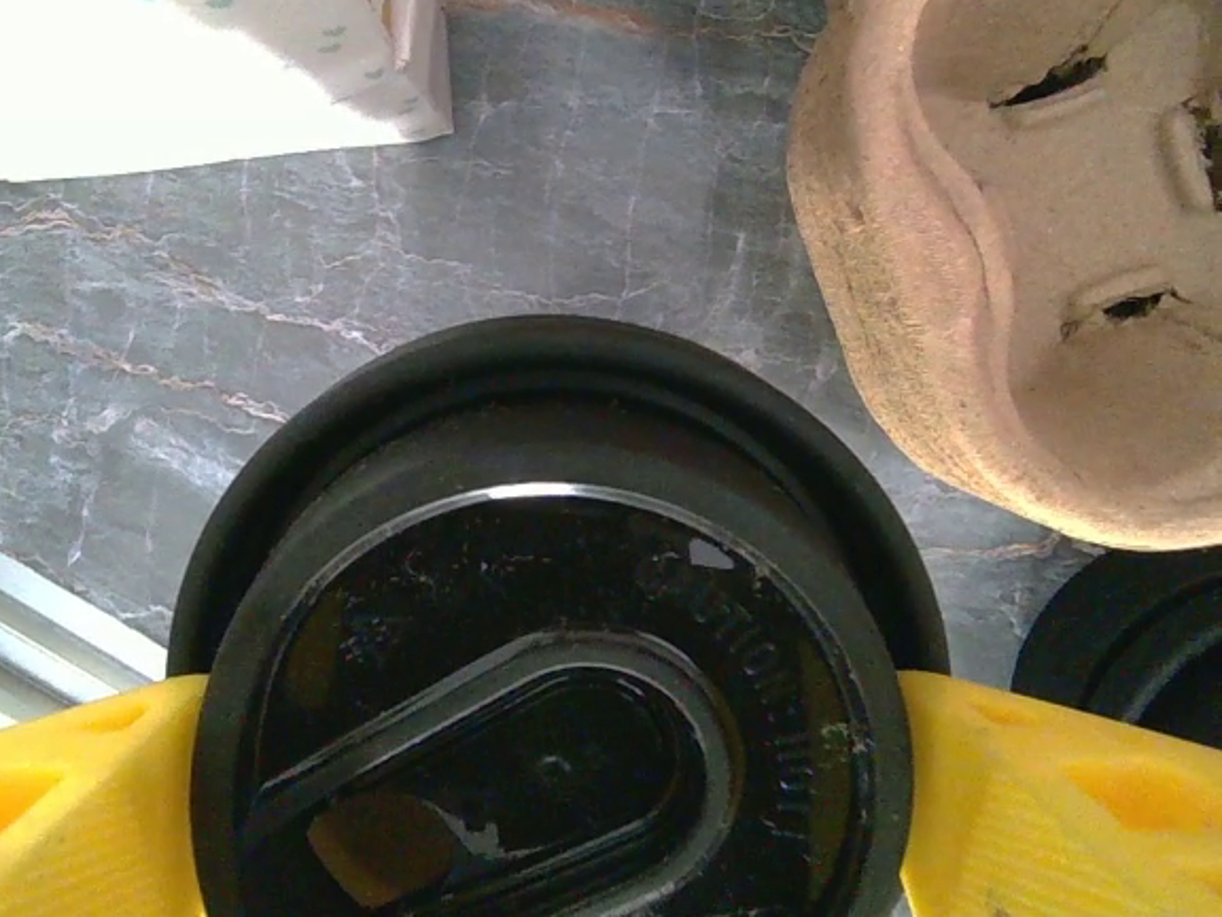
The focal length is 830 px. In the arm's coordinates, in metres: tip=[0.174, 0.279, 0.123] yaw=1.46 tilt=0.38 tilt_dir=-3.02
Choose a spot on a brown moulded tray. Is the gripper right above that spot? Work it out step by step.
Brown moulded tray: pixel (1006, 147)
Where the gripper would land: (555, 712)
Offset right in the picture: about 0.079 m
Offset up in the picture: about 0.078 m
Picture right, in the arm's axes = (cos(yaw), sin(yaw)) = (cos(1.46), sin(1.46)) = (0.111, 0.994)
Picture up, in the arm's axes = (-sin(yaw), cos(yaw)) = (-0.994, 0.111)
Move = offset right * picture right + offset up * picture up = 0.079 * (0.111, 0.994) + 0.078 * (-0.994, 0.111) = (-0.069, 0.087) m
Goal = tip + move = (0.174, 0.279) + (-0.069, 0.087) = (0.105, 0.366) m
Length of the move = sqrt((-0.069)^2 + 0.087^2) = 0.111 m
Lined up (within 0.02 m)? 0.111 >= 0.02, so no
